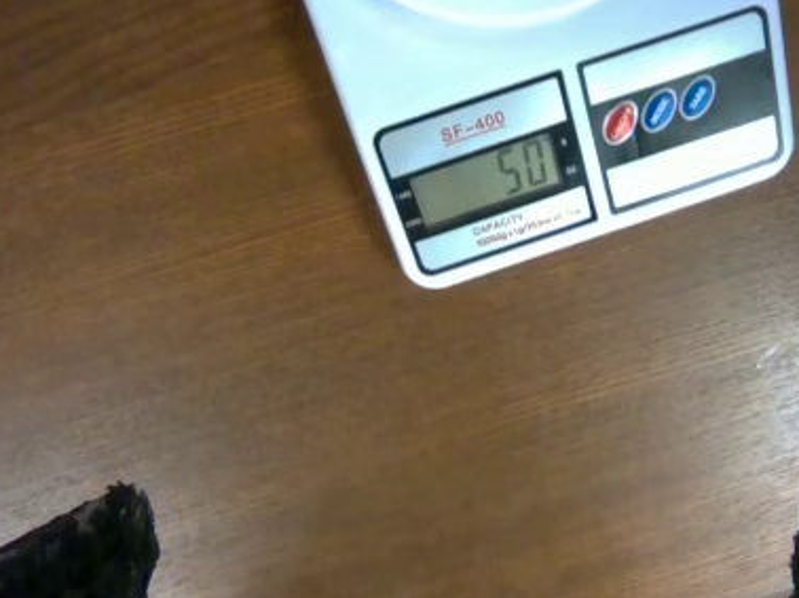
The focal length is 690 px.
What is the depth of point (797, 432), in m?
0.30
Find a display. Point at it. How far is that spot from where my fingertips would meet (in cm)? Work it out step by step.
Where the fingertips would meet: pixel (479, 537), depth ≈ 9.5 cm
Display: pixel (512, 170), depth ≈ 24.4 cm
Ahead = object depth − fingertip depth = 24.4 − 9.5 = 14.9 cm
Right of the fingertips ≈ 1.0 cm
Down from the fingertips ≈ -7.8 cm
Distance = √(ahead² + right² + down²) = √(14.9² + 1.0² + (-7.8)²) = 16.8 cm
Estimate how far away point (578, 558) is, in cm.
31.0
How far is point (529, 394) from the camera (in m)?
0.29
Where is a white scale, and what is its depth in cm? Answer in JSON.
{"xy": [559, 75], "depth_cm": 23.4}
